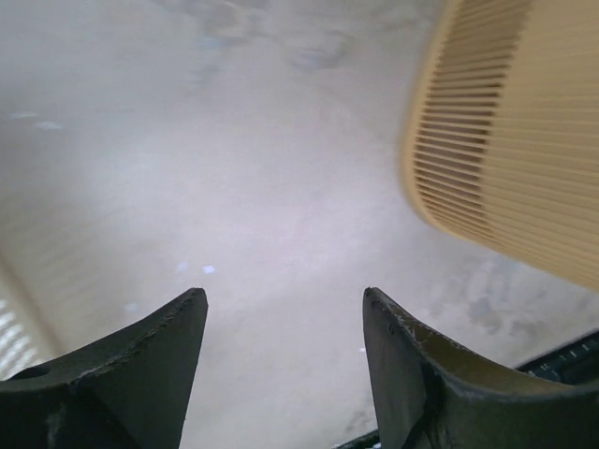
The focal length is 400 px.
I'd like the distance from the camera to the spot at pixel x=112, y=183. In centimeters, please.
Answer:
30.7 cm.
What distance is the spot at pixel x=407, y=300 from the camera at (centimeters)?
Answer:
37.6 cm.
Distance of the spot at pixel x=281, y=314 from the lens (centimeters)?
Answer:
35.9 cm.
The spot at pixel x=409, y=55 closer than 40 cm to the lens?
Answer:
Yes.
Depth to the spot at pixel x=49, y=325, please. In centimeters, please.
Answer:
32.4 cm.
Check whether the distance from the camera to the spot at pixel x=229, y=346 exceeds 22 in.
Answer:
No.
